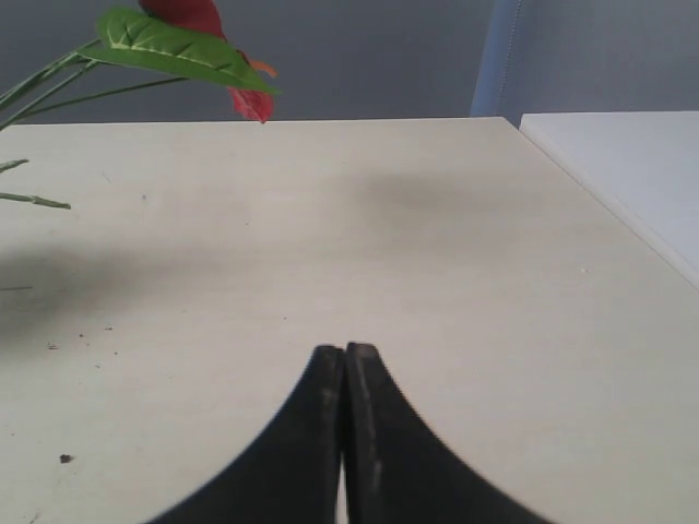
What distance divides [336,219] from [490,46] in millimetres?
660

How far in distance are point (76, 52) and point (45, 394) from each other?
0.20 meters

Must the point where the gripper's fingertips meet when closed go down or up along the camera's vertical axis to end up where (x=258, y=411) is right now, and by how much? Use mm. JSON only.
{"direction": "down", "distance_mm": 71}

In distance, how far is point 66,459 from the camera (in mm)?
291

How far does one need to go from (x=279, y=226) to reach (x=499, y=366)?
0.23 m

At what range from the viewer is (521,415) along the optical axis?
334 millimetres

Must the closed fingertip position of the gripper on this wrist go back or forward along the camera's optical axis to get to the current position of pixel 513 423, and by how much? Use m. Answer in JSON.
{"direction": "forward", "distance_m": 0.209}

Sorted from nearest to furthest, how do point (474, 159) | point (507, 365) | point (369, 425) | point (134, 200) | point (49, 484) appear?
point (369, 425)
point (49, 484)
point (507, 365)
point (134, 200)
point (474, 159)

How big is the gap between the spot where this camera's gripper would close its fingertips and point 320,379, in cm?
2.4

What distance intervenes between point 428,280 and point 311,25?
0.63 m

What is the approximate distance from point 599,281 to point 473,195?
155 millimetres

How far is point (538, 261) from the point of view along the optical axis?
46.9 centimetres

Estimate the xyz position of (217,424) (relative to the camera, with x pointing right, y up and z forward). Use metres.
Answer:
(-0.076, -0.107, 0.315)

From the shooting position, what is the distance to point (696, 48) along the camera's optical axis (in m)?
1.06

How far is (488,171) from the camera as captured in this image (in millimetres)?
608

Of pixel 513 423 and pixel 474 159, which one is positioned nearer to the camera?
pixel 513 423

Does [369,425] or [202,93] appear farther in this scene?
[202,93]

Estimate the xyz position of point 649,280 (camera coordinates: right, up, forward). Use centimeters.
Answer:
(25.4, -3.4, 45.8)

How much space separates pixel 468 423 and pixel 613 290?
0.647ft

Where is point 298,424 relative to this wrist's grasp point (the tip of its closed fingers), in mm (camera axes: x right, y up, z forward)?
(-7, 4, -37)

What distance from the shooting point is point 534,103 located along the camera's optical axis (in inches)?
41.59

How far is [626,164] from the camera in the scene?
0.62m

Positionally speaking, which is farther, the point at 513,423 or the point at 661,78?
the point at 661,78

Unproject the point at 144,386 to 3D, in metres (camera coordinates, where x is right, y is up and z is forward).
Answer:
(-0.125, -0.090, 0.334)

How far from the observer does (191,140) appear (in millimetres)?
625

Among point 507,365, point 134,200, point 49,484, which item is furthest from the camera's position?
point 134,200

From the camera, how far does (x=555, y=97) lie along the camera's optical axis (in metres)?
1.06
